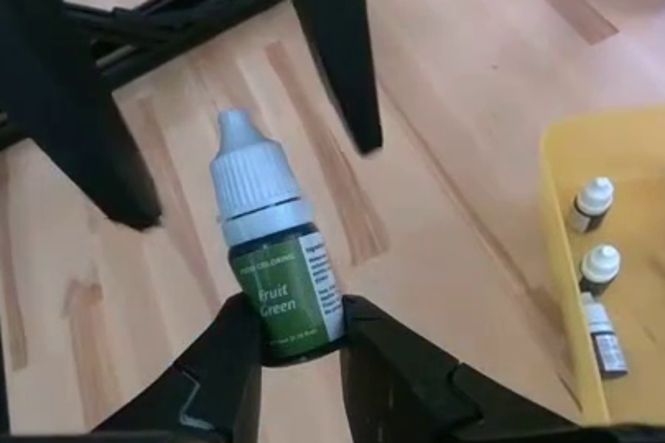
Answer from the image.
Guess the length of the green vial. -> 48 mm
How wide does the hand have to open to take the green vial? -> 15 mm
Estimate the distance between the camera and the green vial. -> 93 mm
